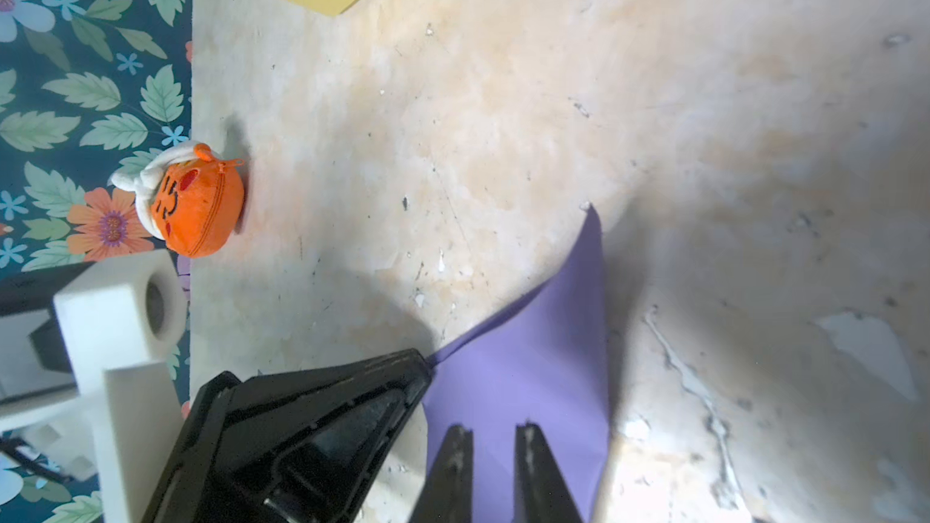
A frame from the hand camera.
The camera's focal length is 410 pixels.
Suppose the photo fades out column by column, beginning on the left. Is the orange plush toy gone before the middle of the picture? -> yes
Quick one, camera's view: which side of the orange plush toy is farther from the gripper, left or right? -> left
